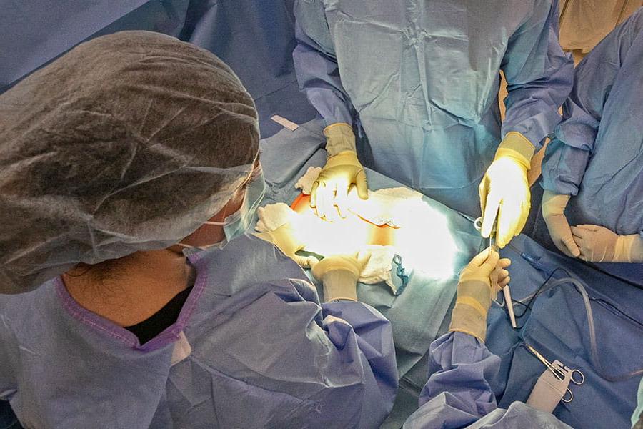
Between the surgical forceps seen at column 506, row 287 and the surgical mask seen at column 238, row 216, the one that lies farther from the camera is the surgical forceps.
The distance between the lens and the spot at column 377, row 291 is 1.28 m.
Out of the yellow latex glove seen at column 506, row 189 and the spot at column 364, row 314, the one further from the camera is the yellow latex glove seen at column 506, row 189.
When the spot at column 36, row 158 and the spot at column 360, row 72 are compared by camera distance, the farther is the spot at column 360, row 72.
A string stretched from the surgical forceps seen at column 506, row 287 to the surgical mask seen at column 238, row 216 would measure 0.54 m.
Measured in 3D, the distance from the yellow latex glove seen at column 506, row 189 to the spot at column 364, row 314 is 0.39 m.
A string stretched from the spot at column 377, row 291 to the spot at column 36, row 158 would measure 0.67 m.
